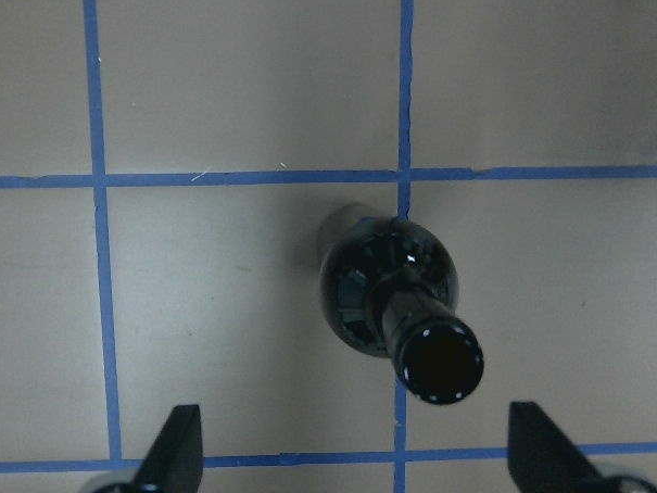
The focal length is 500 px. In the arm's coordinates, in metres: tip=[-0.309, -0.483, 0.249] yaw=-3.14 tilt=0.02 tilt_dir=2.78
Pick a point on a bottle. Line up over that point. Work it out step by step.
Bottle: at (388, 275)
Where the gripper would land: (333, 327)
Gap right in the picture ≈ 0.024 m
Gap up in the picture ≈ 0.031 m
Picture right, in the arm's axes = (cos(yaw), sin(yaw)) = (cos(-3.14), sin(-3.14)) = (-1.000, -0.002)
Picture up, in the arm's axes = (-sin(yaw), cos(yaw)) = (0.002, -1.000)
Move = gap right × picture right + gap up × picture up = 0.024 × (-1.000, -0.002) + 0.031 × (0.002, -1.000) = (-0.024, -0.031) m
Target = tip + move = (-0.309, -0.483) + (-0.024, -0.031) = (-0.333, -0.514) m
Distance to move = √((-0.024)² + (-0.031)²) = 0.039 m
Already lined up (within 0.02 m)? 0.039 ≥ 0.02, so no
